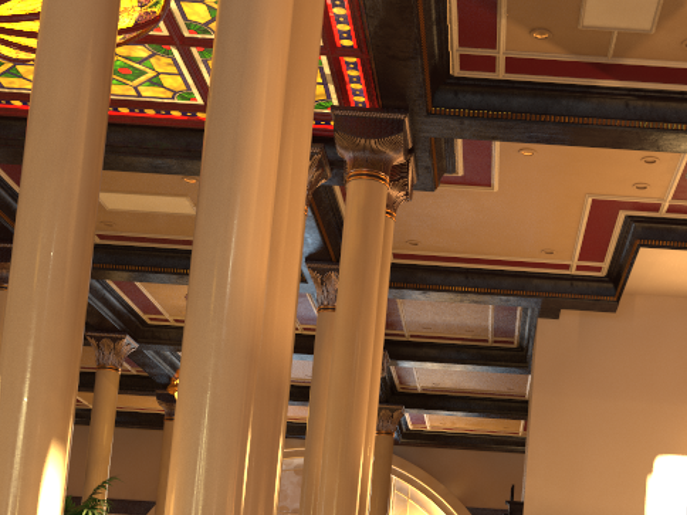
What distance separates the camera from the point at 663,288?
16245 millimetres

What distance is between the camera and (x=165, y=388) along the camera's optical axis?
23.4 metres

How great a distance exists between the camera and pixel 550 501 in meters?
15.8

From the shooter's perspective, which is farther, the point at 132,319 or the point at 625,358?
the point at 132,319

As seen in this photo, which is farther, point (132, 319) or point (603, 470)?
point (132, 319)

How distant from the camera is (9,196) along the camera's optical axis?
15.0 meters

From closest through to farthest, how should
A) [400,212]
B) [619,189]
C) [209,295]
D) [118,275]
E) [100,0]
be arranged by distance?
[209,295], [100,0], [619,189], [400,212], [118,275]

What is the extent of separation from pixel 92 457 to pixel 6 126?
753 centimetres

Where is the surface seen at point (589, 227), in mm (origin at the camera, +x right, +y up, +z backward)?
(2746, 350, -14090)

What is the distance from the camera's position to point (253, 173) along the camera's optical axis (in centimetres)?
599

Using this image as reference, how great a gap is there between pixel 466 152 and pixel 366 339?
106 inches

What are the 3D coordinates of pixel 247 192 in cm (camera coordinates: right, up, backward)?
(-44, 28, -595)

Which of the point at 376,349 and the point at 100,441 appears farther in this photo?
the point at 100,441

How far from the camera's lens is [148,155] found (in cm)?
1273

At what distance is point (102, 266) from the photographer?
54.1 ft

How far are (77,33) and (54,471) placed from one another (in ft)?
6.67

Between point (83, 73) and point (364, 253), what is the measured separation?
489 centimetres

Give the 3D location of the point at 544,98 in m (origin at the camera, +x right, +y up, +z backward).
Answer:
(1.70, 1.34, -11.00)

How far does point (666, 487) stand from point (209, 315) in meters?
11.4

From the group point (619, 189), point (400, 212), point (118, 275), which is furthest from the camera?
point (118, 275)

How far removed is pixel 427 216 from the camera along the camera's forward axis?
1431 cm

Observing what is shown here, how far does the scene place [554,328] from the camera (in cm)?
1657

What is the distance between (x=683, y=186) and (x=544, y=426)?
4.58 metres
